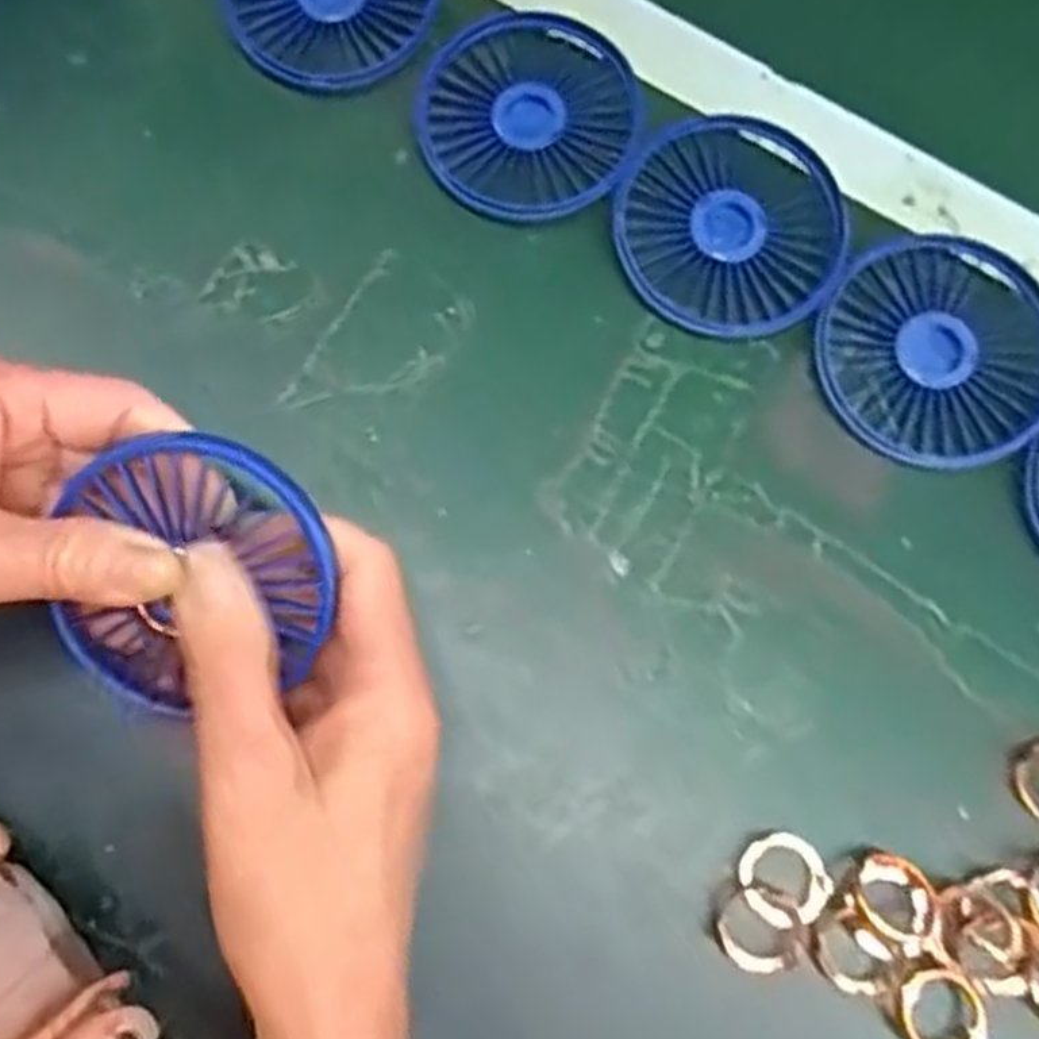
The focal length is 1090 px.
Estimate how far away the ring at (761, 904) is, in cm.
36.4
